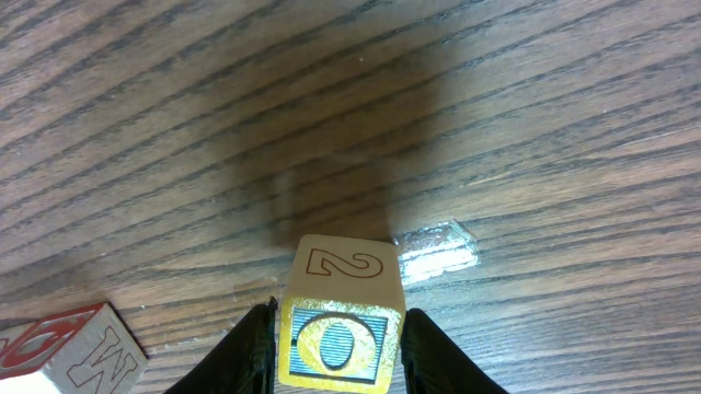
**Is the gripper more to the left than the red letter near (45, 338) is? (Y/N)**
N

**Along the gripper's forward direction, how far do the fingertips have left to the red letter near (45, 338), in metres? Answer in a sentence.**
Depth-wise, along the approach, the red letter near (45, 338) lies in front of the fingers by 0.013 metres.

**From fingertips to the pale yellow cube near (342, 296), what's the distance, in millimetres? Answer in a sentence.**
From the fingertips, the distance to the pale yellow cube near (342, 296) comes to 12 millimetres.

